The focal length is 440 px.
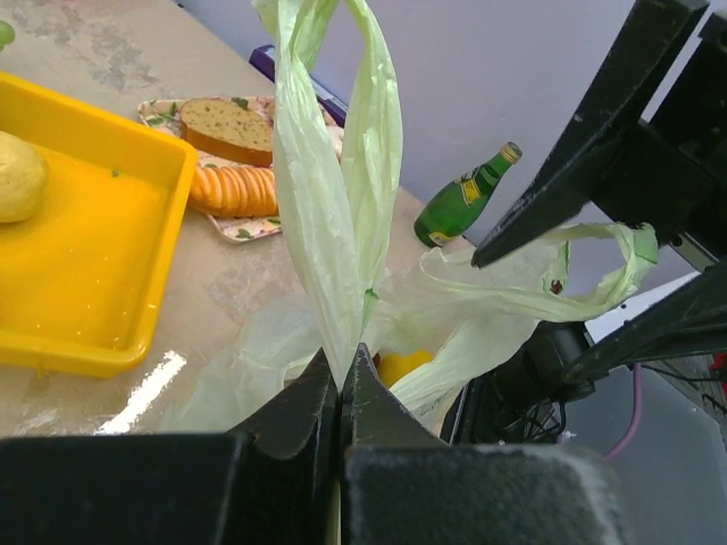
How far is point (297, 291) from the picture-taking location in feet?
1.634

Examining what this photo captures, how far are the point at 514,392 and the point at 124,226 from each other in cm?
46.8

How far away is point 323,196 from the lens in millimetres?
90

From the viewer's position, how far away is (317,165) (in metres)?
0.088

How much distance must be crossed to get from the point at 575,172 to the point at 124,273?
1.249 feet

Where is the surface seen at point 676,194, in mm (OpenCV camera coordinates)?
(128, -34, 183)

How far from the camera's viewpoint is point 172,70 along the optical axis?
0.591m

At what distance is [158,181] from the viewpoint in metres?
0.465

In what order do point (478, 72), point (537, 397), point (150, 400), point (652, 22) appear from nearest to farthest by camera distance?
1. point (652, 22)
2. point (150, 400)
3. point (537, 397)
4. point (478, 72)

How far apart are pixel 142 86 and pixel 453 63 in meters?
0.427

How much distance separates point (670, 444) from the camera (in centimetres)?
72.3

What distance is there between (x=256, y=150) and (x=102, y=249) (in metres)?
0.220

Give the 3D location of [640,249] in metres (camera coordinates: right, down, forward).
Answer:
(0.121, -0.012, 0.197)

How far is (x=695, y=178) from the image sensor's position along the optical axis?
0.573ft

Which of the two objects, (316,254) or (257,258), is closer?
(316,254)

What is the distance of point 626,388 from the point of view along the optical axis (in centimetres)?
74.0

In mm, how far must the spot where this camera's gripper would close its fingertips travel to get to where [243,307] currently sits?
326

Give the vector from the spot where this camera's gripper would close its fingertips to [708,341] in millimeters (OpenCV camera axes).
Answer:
(147, 2, 32)

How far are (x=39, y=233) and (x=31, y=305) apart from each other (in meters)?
0.072

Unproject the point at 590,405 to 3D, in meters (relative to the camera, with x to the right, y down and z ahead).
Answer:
(0.330, 0.195, 0.660)

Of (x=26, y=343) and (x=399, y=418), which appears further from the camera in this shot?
(x=26, y=343)

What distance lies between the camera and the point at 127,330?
0.368 metres

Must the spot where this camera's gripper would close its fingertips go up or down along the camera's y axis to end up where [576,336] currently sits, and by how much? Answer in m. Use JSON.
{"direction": "down", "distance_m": 0.042}

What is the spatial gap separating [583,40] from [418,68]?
22.8 centimetres

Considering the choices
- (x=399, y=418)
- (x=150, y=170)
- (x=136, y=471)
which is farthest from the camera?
(x=150, y=170)

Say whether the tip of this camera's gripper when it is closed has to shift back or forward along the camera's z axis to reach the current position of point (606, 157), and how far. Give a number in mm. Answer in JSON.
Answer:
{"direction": "forward", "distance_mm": 41}

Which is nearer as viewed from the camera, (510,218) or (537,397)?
(510,218)
